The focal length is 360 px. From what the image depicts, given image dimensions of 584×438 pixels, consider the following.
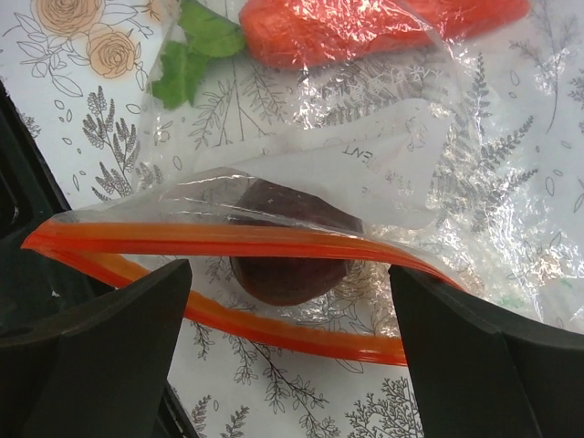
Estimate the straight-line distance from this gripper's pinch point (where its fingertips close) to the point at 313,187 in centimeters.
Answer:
4.8

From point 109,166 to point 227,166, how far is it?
6.5 centimetres

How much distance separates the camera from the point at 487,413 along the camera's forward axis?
75 mm

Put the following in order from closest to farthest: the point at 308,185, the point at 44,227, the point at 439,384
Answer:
the point at 439,384
the point at 44,227
the point at 308,185

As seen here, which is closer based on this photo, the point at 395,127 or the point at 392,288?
the point at 392,288

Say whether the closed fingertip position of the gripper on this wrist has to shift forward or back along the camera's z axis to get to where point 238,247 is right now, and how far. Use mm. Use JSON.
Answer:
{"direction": "back", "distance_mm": 33}

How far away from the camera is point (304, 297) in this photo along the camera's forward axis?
6.38 inches

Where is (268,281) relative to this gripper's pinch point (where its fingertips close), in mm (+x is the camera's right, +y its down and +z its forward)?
(-9, 6, 6)

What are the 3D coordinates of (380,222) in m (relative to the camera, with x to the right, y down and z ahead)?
(0.045, 0.000, 0.182)

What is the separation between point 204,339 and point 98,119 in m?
0.132

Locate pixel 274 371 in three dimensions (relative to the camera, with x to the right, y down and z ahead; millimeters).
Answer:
(-9, 75, 180)

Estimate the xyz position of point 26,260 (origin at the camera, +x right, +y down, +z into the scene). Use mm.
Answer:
(-145, 20, 193)

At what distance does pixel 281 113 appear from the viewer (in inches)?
7.49

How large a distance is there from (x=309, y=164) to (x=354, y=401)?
12.1 centimetres

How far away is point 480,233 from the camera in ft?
0.594

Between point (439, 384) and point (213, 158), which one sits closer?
point (439, 384)

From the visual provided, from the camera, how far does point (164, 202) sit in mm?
185

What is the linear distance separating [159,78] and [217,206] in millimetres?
80

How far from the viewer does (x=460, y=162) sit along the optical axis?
0.184 meters

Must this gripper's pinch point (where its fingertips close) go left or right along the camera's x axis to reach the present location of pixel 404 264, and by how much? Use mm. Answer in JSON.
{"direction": "right", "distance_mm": 41}

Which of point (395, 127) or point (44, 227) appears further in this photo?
point (395, 127)

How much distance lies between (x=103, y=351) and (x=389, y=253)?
0.092 meters

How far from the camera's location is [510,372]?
6.7cm

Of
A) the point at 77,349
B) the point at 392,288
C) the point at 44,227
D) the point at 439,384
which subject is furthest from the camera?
the point at 392,288

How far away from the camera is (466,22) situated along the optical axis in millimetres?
184

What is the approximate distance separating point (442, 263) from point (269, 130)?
112mm

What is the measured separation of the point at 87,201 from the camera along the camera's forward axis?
0.626 feet
